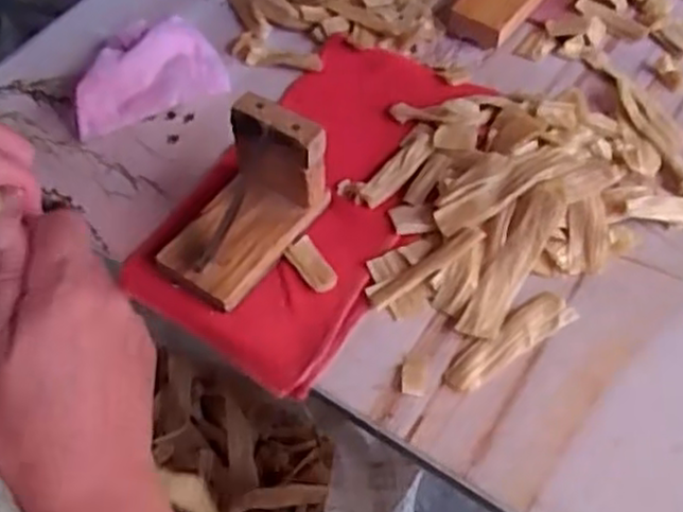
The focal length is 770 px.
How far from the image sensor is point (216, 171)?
1.795ft

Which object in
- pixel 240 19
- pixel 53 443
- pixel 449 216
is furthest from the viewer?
pixel 240 19

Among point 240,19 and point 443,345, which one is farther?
point 240,19

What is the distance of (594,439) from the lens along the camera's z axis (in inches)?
17.52

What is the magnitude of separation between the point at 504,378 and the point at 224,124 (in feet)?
0.918

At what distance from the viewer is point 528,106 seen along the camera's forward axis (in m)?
0.567

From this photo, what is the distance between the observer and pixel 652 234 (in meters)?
0.520

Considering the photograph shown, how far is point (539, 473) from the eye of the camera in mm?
432

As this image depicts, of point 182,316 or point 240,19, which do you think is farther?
point 240,19

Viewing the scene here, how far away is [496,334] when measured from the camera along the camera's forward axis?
1.561 ft

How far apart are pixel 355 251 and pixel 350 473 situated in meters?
0.184

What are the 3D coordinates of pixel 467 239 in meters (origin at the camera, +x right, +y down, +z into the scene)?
(0.080, -0.011, 0.503)

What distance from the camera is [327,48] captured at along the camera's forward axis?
2.018 ft

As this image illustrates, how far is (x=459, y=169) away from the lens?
546 millimetres

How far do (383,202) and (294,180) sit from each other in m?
0.069

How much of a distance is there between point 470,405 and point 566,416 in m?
0.055

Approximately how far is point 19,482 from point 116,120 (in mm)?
350

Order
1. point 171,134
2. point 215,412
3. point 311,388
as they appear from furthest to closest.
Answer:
1. point 215,412
2. point 171,134
3. point 311,388

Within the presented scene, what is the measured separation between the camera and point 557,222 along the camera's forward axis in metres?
0.507

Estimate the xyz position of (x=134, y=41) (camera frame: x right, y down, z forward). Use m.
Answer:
(-0.160, -0.166, 0.594)

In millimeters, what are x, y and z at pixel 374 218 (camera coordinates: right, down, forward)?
(22, -25, 530)

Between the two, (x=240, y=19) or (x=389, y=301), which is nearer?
(x=389, y=301)
